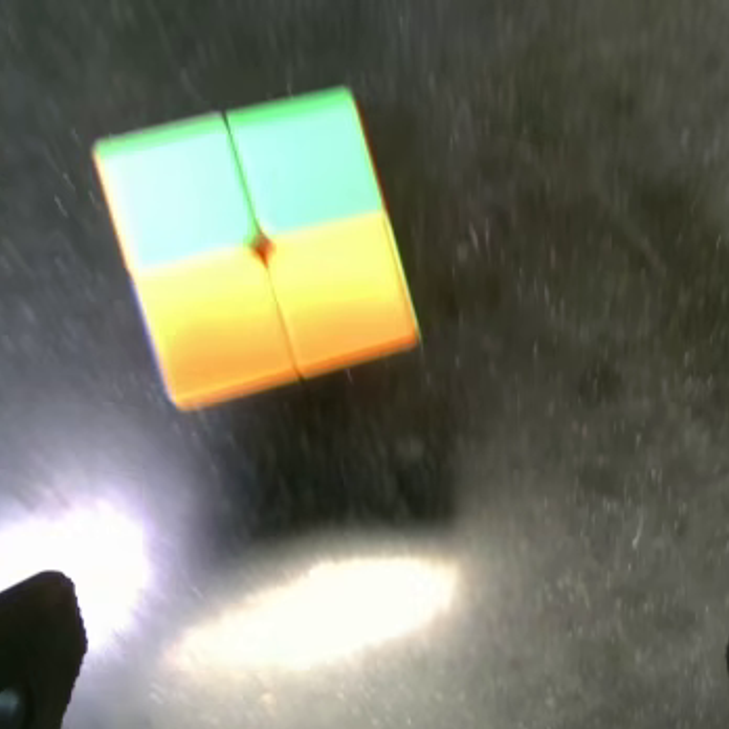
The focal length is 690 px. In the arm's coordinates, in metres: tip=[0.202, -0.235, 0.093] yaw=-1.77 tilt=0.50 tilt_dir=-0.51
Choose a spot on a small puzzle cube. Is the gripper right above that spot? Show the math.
Small puzzle cube: at (246, 197)
Going straight down, the gripper lands at: (357, 503)
Error right in the image ≈ -0.026 m
Error up in the image ≈ 0.068 m
Image right, in the arm's axes = (cos(yaw), sin(yaw)) = (cos(-1.77), sin(-1.77)) = (-0.198, -0.980)
Image up, in the arm's axes = (-sin(yaw), cos(yaw)) = (0.980, -0.198)
Move = error right · image right + error up · image up = -0.026 · (-0.198, -0.980) + 0.068 · (0.980, -0.198) = (0.072, 0.012) m
Goal = tip + move = (0.202, -0.235) + (0.072, 0.012) = (0.274, -0.223) m
Distance to move = √(0.072² + 0.012²) = 0.073 m
Lined up (within 0.02 m)? 0.073 ≥ 0.02, so no
